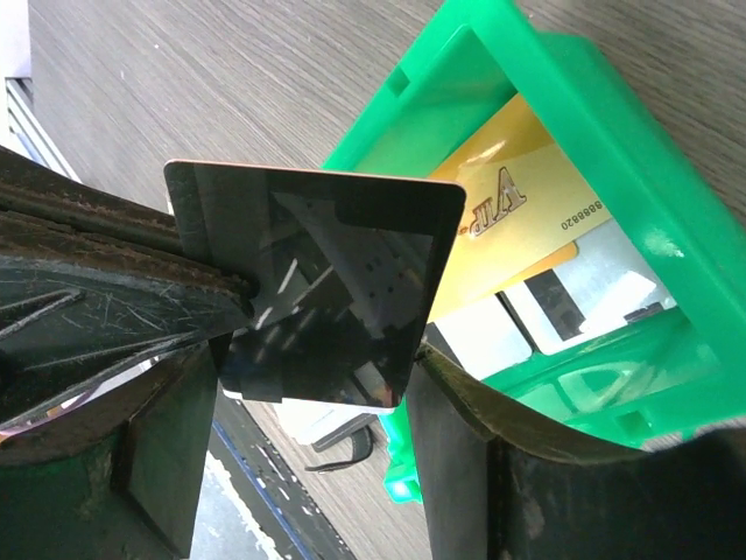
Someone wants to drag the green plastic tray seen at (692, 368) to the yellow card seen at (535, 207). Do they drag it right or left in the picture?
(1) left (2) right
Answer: 1
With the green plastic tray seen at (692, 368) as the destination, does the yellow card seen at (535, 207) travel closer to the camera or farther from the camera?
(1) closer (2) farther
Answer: 1
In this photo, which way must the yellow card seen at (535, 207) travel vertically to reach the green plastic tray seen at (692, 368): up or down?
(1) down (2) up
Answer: 1
